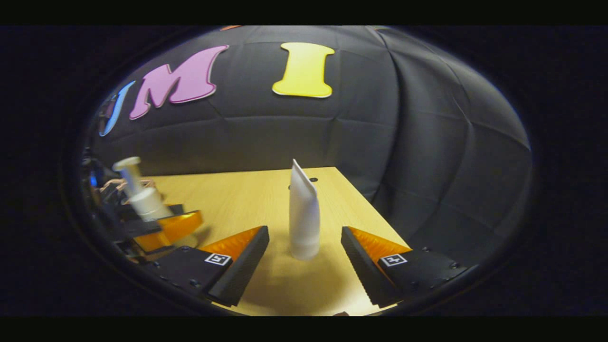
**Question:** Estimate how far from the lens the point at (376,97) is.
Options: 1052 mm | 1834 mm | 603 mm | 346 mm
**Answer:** 346 mm

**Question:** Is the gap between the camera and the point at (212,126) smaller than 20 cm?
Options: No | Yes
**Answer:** No

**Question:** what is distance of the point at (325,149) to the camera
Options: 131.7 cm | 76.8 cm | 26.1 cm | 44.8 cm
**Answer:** 44.8 cm

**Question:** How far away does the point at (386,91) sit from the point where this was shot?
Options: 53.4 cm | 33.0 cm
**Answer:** 33.0 cm

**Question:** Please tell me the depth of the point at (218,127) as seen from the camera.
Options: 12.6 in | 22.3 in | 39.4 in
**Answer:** 12.6 in

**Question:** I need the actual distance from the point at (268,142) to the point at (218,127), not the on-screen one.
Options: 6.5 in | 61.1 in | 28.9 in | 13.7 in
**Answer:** 6.5 in

